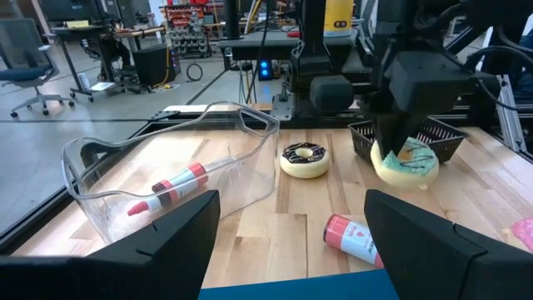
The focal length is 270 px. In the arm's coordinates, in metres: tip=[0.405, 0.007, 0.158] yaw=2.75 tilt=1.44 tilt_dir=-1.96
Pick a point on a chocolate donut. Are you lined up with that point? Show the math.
Chocolate donut: at (304, 160)
Spot straight below the gripper: below the picture
Gap right in the picture ≈ 0.037 m
Gap up in the picture ≈ 0.286 m
Picture right, in the arm's axes = (cos(yaw), sin(yaw)) = (cos(2.75), sin(2.75)) = (-0.924, 0.382)
Picture up, in the arm's axes = (-sin(yaw), cos(yaw)) = (-0.382, -0.924)
Move = gap right × picture right + gap up × picture up = 0.037 × (-0.924, 0.382) + 0.286 × (-0.382, -0.924) = (-0.143, -0.250) m
Goal = tip + move = (0.405, 0.007) + (-0.143, -0.250) = (0.262, -0.243) m
Distance to move = √((-0.143)² + (-0.250)²) = 0.288 m
Lined up (within 0.02 m)? 0.288 ≥ 0.02, so no
